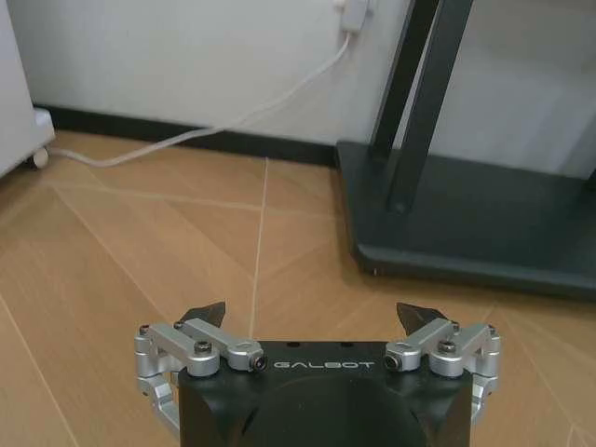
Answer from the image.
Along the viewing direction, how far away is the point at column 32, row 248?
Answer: Around 53.4 centimeters
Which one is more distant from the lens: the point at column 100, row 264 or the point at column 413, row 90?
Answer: The point at column 413, row 90
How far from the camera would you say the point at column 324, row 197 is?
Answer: Around 79.3 centimeters
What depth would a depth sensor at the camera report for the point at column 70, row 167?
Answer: Around 73.0 centimeters
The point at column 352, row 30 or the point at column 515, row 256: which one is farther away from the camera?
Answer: The point at column 352, row 30
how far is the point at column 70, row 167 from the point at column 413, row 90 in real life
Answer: Around 75.1 centimeters
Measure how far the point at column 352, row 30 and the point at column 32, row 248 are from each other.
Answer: Around 68.2 centimeters
